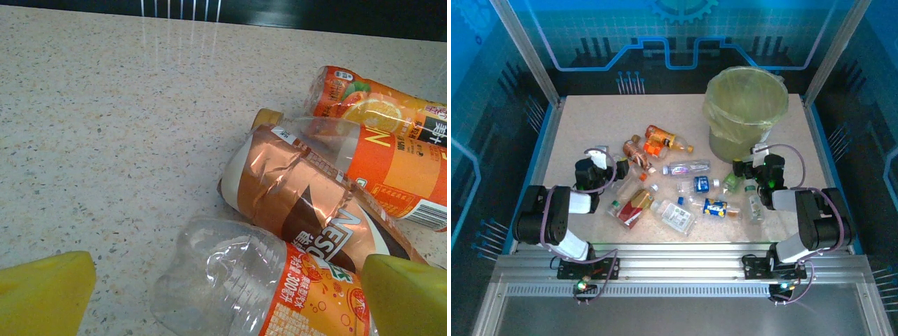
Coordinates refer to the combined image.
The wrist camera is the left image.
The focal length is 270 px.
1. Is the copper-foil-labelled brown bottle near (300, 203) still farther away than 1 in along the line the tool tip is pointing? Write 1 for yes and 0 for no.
1
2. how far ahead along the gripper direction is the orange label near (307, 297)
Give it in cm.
Approximately 0.6 cm.
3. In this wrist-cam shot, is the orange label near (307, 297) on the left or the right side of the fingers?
Right.
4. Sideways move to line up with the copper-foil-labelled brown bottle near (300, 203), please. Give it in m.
Right: 0.038 m.
